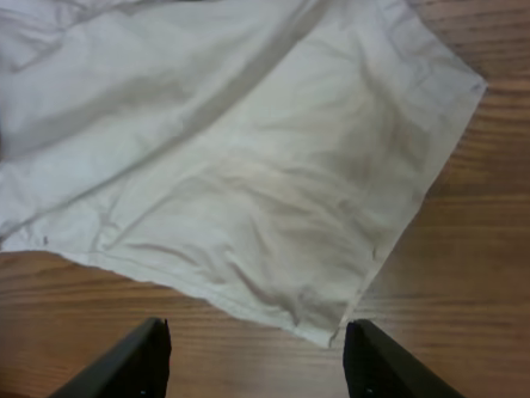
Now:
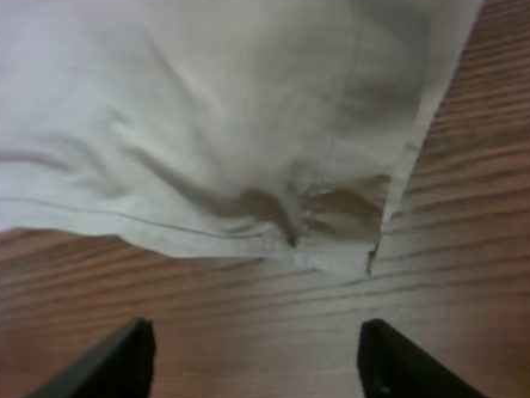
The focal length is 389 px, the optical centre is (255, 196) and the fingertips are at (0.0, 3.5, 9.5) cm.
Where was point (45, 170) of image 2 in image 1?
[183, 261]
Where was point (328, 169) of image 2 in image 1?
[320, 293]
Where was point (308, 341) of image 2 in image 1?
[299, 379]
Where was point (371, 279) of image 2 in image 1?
[332, 349]
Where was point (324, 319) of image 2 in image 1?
[309, 367]
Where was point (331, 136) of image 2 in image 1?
[324, 280]
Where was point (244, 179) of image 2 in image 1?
[280, 288]
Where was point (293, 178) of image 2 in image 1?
[302, 293]
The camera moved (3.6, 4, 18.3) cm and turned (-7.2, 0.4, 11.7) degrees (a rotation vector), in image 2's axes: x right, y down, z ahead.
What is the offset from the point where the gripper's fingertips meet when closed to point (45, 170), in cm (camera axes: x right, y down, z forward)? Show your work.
Same point in image 1: (183, 261)
Lens distortion: small
Corrected for the turn = (183, 261) rotated by (7.2, -0.4, -11.7) degrees = (191, 225)
Disparity in x = 191 - 45 = 146 px
Pixels from centre = 191 - 255 = -64 px
Depth = (focal length · move right - pixels from centre · move ahead) / disparity = (389 · 3.6 - (-64) · 18.3) / 146 = (1400.4 - (-1171.2)) / 146 = 2571.6 / 146 = 17.6 cm
Right of the camera = (x - centre x) · depth / focal length = (45 - 255) · 17.6 / 389 = -9.5 cm
Down from the camera = (y - centre y) · depth / focal length = (170 - 196) · 17.6 / 389 = -1.2 cm
Offset = (right, down, depth) - fingertips = (-9.5, -1.2, 17.6) - (0.0, 3.5, 9.5) = (-9.5, -4.7, 8.1) cm
Between the fingers? no
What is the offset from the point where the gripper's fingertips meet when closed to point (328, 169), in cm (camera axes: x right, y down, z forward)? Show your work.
Same point in image 1: (320, 293)
Lens distortion: small
Corrected for the turn = (320, 293) rotated by (7.2, -0.4, -11.7) degrees = (329, 228)
Disparity in y = 228 - 169 = 59 px
Pixels from centre = 228 - 196 = 32 px
Depth = (focal length · move down - pixels from centre · move ahead) / disparity = (389 · 4 - 32 · 18.3) / 59 = (1556 - 585.6) / 59 = 970.4 / 59 = 16.4 cm
Right of the camera = (x - centre x) · depth / focal length = (328 - 255) · 16.4 / 389 = 3.1 cm
Down from the camera = (y - centre y) · depth / focal length = (169 - 196) · 16.4 / 389 = -1.1 cm
Offset = (right, down, depth) - fingertips = (3.1, -1.1, 16.4) - (0.0, 3.5, 9.5) = (3.1, -4.6, 6.9) cm
Between the fingers? no
